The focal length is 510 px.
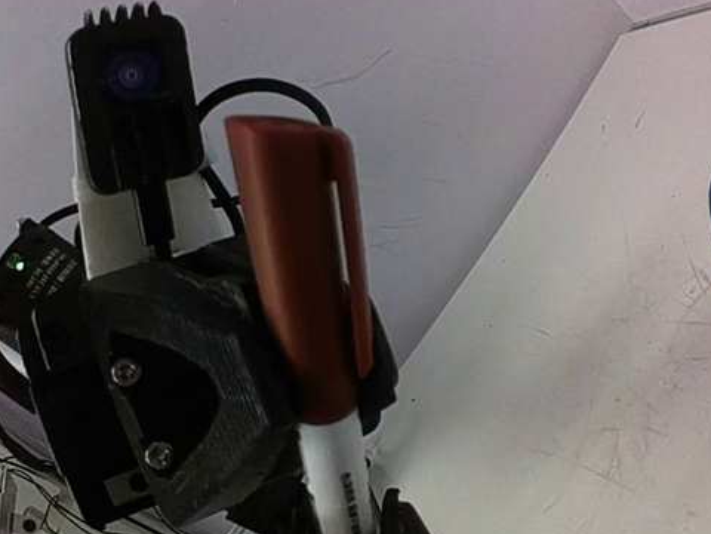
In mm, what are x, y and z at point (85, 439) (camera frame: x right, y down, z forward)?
(-78, 50, 127)

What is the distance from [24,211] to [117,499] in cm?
57.4

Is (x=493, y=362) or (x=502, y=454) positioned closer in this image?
(x=502, y=454)

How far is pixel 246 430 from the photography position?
78 mm

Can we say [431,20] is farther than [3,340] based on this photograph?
Yes

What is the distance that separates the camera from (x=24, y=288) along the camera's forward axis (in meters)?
0.181

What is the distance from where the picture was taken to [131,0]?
53.7 centimetres

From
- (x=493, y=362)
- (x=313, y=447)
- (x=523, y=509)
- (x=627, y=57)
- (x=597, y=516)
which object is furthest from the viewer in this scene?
(x=627, y=57)

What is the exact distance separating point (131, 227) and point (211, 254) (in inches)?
1.46

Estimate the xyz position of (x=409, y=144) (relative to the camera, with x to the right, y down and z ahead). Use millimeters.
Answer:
(70, -158, 645)

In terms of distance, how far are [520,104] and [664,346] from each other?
0.443 metres

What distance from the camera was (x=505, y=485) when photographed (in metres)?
0.383

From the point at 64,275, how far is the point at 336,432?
0.172m

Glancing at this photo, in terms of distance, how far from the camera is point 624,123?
52.9 cm

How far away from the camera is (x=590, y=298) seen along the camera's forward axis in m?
0.431

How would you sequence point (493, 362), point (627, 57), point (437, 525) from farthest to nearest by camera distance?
point (627, 57), point (493, 362), point (437, 525)

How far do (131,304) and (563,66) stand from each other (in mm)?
736

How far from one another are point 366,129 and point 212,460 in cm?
58.1

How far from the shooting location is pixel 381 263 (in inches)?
26.23

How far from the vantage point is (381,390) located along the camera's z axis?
2.90 inches

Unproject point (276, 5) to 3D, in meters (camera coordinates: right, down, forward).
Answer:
(-0.097, -0.328, 0.578)

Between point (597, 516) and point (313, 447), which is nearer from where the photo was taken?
point (313, 447)

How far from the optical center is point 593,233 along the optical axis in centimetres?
48.0
